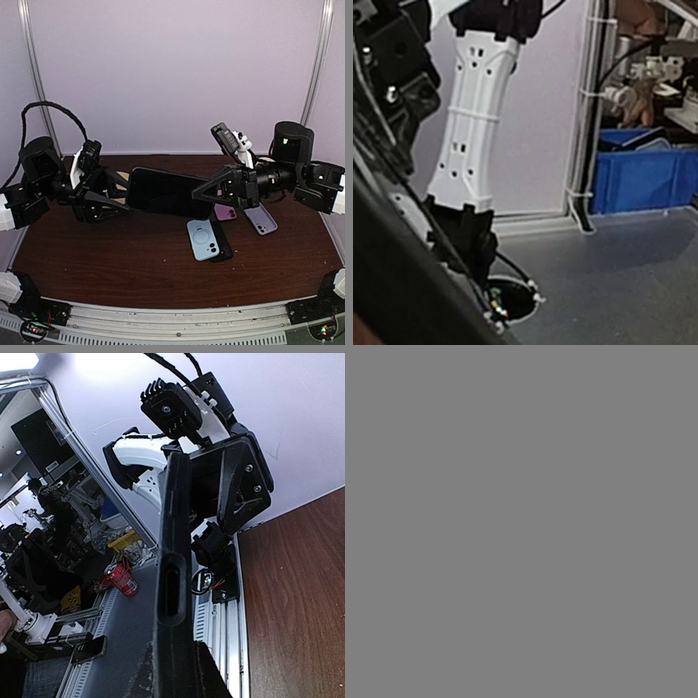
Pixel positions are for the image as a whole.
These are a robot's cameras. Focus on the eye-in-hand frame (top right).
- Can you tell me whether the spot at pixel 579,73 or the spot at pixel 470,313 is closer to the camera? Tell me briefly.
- Pretty sure it's the spot at pixel 470,313.
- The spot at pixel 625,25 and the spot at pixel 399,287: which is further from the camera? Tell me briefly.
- I think the spot at pixel 625,25.
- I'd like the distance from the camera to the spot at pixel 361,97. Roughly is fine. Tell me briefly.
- 18 cm.
